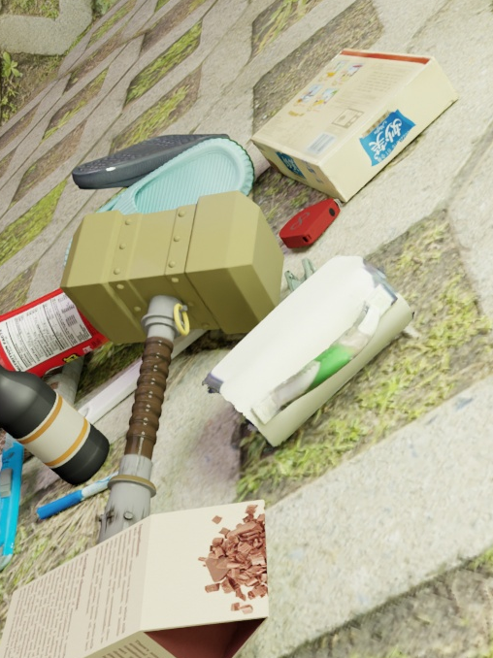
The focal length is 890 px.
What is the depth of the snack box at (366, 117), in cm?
95.1
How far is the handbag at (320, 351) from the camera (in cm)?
64.2
